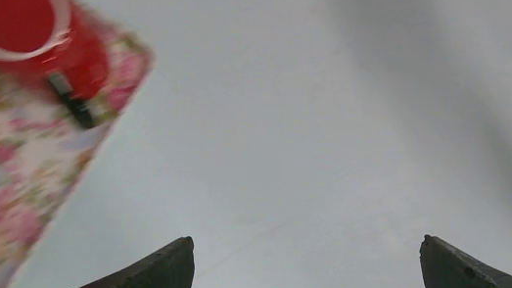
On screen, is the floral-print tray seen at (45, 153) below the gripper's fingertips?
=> no
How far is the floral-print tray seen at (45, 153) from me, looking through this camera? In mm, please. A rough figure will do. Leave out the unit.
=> 356
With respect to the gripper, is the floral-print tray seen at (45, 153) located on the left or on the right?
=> left
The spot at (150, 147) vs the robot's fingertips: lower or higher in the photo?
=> higher
